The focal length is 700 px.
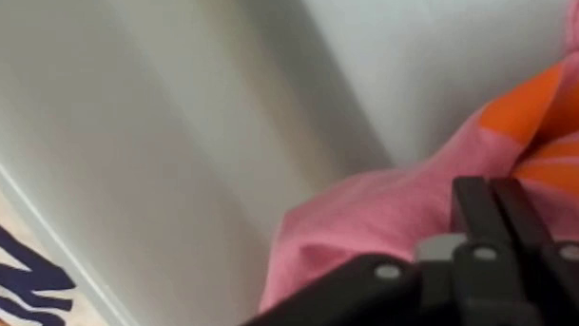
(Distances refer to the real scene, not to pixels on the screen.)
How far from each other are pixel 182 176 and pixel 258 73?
51 millimetres

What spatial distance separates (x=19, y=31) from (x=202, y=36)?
2.42 inches

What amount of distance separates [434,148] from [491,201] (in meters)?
0.10

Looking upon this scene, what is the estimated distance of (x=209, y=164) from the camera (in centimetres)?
24.0

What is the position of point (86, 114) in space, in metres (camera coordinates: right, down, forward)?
(-0.059, -0.015, 0.212)

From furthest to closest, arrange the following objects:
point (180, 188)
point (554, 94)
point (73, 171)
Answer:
point (180, 188)
point (73, 171)
point (554, 94)

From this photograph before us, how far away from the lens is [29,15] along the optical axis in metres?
0.20

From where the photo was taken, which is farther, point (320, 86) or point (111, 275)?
point (320, 86)

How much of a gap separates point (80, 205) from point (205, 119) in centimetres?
5.2

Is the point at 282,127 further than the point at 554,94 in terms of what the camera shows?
Yes

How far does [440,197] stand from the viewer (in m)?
0.17

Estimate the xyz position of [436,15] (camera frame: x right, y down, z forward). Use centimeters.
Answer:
(4.8, -4.8, 22.1)

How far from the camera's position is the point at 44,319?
0.34 m

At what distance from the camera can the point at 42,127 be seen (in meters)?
0.20

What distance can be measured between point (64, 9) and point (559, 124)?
0.478 feet

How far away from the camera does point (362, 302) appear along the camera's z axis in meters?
0.11

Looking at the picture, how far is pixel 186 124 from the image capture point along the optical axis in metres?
0.24

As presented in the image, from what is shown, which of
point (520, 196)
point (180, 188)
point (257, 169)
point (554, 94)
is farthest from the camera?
point (257, 169)

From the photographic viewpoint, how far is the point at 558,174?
0.551ft

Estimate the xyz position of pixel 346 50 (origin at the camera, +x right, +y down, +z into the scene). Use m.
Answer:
(0.021, -0.040, 0.247)

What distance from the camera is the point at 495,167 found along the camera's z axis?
17.5 cm

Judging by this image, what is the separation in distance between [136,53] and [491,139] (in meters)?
0.12

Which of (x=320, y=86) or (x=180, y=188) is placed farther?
(x=320, y=86)
